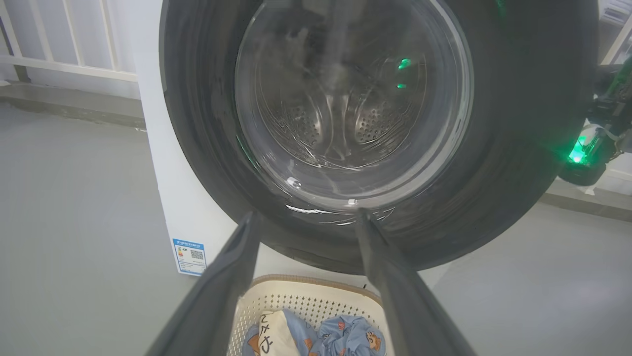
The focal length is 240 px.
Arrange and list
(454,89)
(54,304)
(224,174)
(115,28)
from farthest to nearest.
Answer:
(115,28)
(54,304)
(224,174)
(454,89)

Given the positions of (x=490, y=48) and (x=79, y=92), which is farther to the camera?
(x=79, y=92)

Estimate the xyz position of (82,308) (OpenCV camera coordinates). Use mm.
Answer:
(-493, 245, 483)

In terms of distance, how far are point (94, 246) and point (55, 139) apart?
2.662 feet

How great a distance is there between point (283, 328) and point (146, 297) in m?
0.33

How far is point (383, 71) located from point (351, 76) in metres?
0.05

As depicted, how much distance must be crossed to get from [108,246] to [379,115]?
29.21 inches

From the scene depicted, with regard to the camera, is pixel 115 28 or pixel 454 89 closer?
pixel 454 89

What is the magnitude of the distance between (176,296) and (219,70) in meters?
0.49

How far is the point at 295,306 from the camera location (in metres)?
0.51

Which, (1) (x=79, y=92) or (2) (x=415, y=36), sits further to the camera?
(1) (x=79, y=92)

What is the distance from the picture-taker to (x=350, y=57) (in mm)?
344

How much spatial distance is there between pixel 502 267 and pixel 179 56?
104.3 cm

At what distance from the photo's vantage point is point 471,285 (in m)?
0.72

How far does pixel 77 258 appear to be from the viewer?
1.891ft

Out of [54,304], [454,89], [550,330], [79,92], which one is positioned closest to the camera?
[454,89]

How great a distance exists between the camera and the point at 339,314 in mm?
506

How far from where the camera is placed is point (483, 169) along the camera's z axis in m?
0.34

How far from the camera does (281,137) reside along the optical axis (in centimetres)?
40.9

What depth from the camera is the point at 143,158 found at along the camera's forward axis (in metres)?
1.01

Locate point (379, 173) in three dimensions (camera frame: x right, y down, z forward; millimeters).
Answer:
(109, -30, 419)

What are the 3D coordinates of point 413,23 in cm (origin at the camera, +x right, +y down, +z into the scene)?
(12.2, -21.3, 29.9)

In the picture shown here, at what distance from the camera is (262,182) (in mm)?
405
